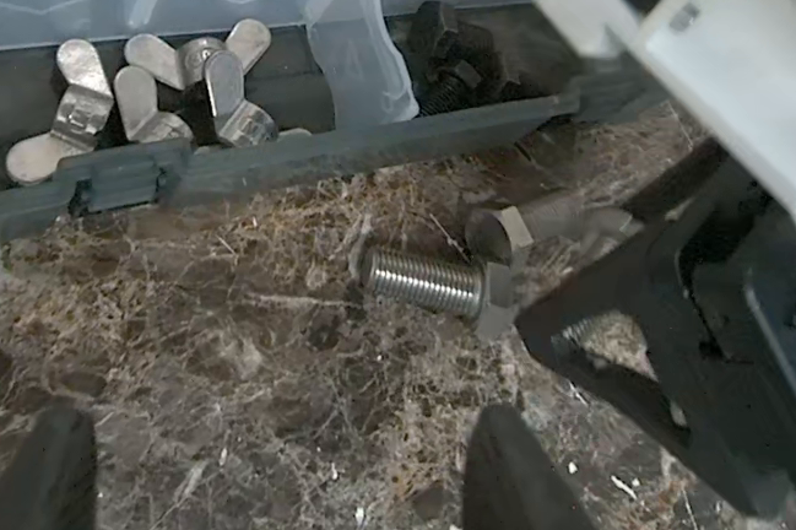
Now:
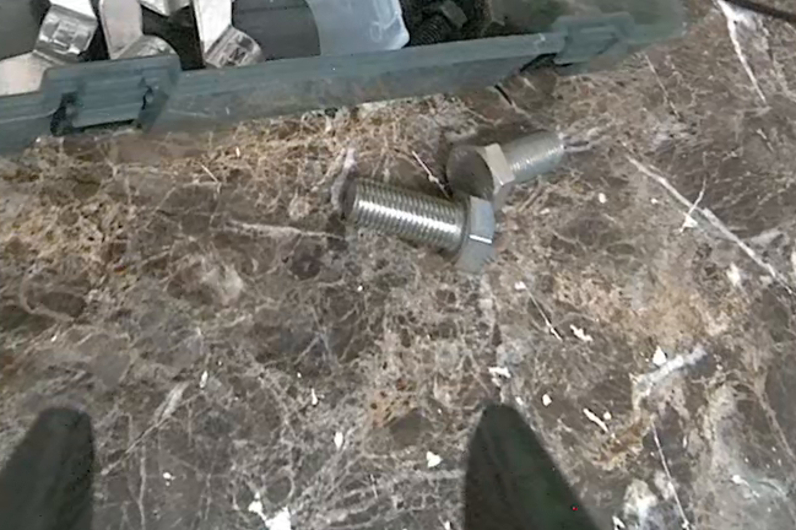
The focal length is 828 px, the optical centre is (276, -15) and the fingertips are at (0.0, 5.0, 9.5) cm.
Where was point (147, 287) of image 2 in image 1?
[166, 364]
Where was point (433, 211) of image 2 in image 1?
[449, 278]
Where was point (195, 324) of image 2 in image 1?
[214, 400]
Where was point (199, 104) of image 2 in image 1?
[213, 181]
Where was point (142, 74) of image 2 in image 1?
[155, 158]
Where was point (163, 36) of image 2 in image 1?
[177, 111]
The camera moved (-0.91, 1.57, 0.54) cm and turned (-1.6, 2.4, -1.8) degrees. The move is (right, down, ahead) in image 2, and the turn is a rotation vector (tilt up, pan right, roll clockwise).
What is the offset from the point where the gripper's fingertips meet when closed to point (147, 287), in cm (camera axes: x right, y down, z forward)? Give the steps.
Same point in image 1: (166, 364)
Lens distortion: small, but non-square pixels can throw off triangulation
Estimated depth ≈ 25.7 cm
Right of the camera ≈ -4.0 cm
Down from the camera ≈ 8.8 cm
From the fingertips = (right, down, depth) − fingertips = (-4.0, 8.8, 25.7) − (0.0, 5.0, 9.5) = (-4.0, 3.8, 16.2) cm
Would the fingertips close on that exact spot? no
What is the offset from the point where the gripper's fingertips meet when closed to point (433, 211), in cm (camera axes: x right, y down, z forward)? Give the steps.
Same point in image 1: (449, 278)
Lens distortion: small, but non-square pixels can throw off triangulation
Estimated depth ≈ 28.9 cm
Right of the camera ≈ 5.5 cm
Down from the camera ≈ 7.4 cm
From the fingertips = (right, down, depth) − fingertips = (5.5, 7.4, 28.9) − (0.0, 5.0, 9.5) = (5.5, 2.4, 19.4) cm
Would the fingertips close on that exact spot? no
